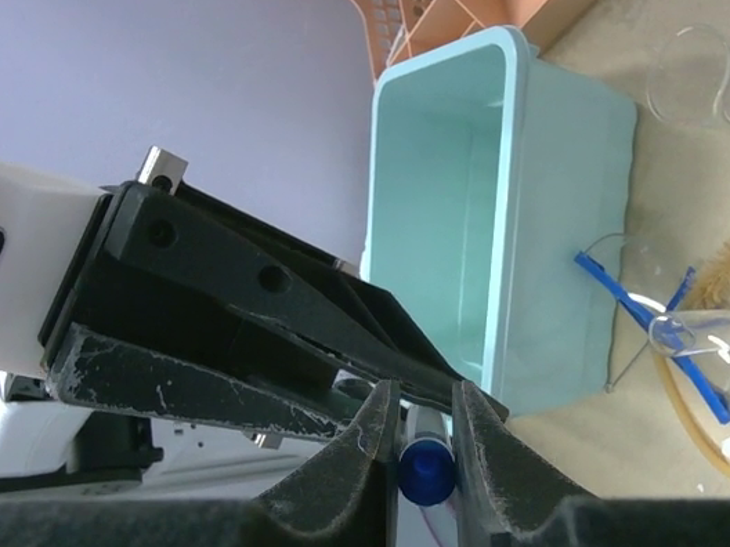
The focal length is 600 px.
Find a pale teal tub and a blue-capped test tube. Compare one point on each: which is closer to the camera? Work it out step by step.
Pale teal tub: pixel (523, 158), depth: about 39.0 cm
Blue-capped test tube: pixel (425, 460), depth: about 12.0 cm
Depths: 12.0 < 39.0
Closer: blue-capped test tube
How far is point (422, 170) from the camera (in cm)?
57.8
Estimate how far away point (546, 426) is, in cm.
58.1
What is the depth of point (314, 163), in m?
0.848
